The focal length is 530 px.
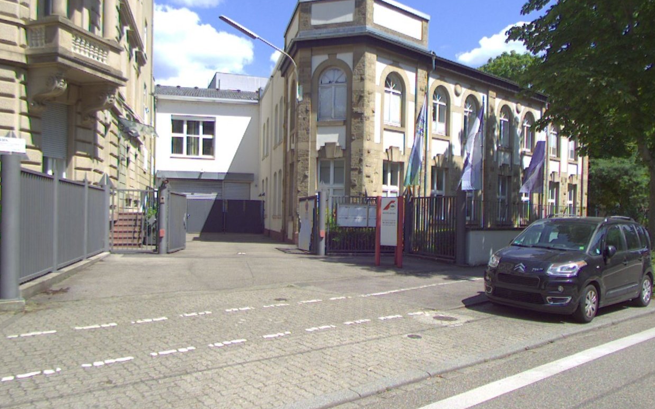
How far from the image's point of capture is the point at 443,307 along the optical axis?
884cm

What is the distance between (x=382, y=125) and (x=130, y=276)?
12969mm

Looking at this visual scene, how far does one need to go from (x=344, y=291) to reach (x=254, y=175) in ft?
89.7

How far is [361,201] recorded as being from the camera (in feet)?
54.5

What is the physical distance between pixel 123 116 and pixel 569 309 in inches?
684

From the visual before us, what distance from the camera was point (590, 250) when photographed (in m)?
8.49

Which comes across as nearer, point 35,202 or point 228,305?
point 228,305

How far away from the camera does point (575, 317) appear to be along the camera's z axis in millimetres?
8527

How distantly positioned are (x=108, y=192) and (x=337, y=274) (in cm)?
961

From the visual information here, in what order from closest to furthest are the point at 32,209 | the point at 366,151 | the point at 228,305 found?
the point at 228,305 < the point at 32,209 < the point at 366,151

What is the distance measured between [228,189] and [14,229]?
29089mm

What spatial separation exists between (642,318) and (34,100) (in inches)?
533

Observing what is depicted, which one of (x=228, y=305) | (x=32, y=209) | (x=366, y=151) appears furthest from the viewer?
(x=366, y=151)

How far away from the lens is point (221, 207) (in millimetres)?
35753

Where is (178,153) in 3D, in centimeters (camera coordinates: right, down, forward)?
(-1007, -328, 3552)

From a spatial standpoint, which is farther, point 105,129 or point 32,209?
point 105,129

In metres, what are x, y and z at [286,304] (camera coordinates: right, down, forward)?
(-0.65, 1.52, 8.24)

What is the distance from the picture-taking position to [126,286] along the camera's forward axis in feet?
30.0

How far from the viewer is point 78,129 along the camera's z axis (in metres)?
14.1

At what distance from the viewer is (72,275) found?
10.3 metres

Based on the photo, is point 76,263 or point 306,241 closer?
point 76,263

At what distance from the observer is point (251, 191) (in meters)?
36.4

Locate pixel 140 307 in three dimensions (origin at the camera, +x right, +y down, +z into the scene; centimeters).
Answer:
(-271, 144, 750)
